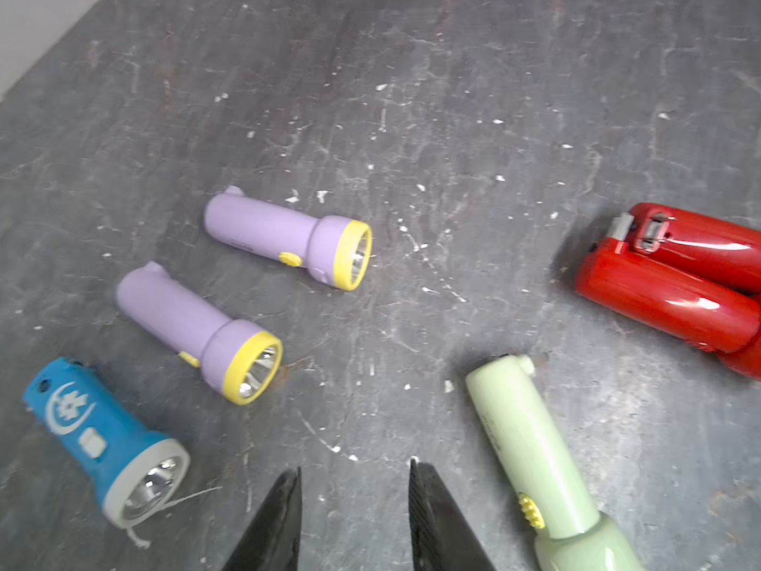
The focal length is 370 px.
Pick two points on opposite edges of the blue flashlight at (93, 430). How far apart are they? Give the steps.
Actual span ≈ 12.0 cm
Edge pixels: (37, 374), (165, 502)
Span in the image = sqrt((165 - 37)^2 + (502 - 374)^2) = 181 px
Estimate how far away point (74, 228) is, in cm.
32.1
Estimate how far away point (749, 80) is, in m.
0.29
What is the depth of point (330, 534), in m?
0.23
